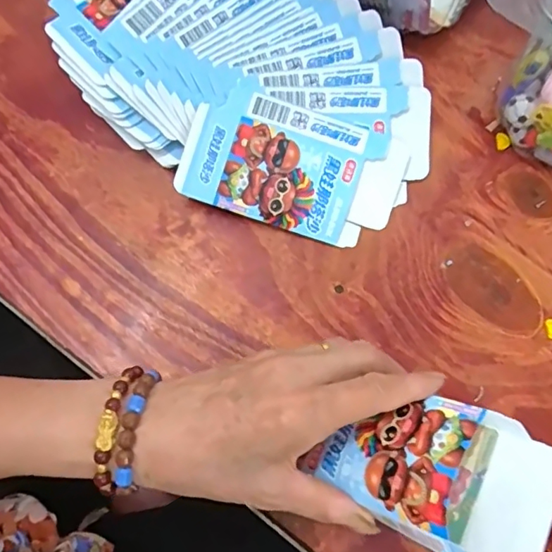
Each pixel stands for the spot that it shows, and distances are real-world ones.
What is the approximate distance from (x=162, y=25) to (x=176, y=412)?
26.2 centimetres

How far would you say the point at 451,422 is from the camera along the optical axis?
0.804 feet

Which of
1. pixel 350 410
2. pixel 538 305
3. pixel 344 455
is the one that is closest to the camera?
pixel 350 410

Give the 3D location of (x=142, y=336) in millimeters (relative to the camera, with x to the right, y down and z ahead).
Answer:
(-91, 41, 348)

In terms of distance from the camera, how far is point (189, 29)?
0.36 metres

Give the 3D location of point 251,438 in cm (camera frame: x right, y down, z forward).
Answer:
(-1.1, 7.5, 23.6)

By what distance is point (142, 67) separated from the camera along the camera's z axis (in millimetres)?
350

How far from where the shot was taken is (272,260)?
361mm

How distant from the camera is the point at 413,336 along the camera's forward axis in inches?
13.51

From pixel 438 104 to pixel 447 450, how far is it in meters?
0.27

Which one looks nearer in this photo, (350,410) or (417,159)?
(350,410)

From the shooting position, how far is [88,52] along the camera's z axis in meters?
0.36

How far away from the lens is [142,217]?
370 millimetres

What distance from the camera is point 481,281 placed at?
0.35 metres

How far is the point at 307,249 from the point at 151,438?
0.566ft

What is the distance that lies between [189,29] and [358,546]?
0.36 meters

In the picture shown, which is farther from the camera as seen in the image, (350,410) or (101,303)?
(101,303)

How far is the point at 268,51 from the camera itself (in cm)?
36.0

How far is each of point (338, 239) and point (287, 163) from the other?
6.3cm

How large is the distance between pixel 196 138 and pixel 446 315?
0.21 metres

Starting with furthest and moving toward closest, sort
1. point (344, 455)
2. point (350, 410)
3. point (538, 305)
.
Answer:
point (538, 305)
point (344, 455)
point (350, 410)

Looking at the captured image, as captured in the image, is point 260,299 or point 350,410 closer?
point 350,410

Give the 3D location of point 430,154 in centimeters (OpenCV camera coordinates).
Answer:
(11.2, -8.8, 37.2)
